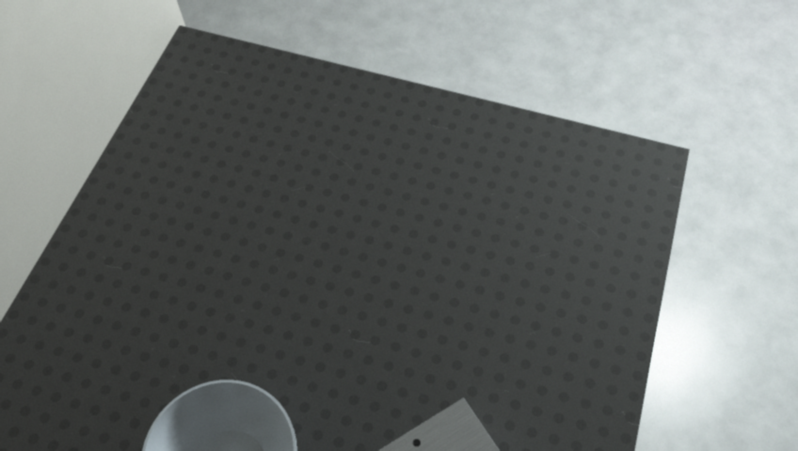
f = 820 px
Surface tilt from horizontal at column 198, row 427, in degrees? 39 degrees
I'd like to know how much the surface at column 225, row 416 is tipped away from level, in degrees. 38 degrees
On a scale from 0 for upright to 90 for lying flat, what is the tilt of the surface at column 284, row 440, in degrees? 37 degrees
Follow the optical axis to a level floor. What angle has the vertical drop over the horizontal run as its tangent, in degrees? 61 degrees
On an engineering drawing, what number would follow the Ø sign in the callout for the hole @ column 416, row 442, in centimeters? 0.8 cm
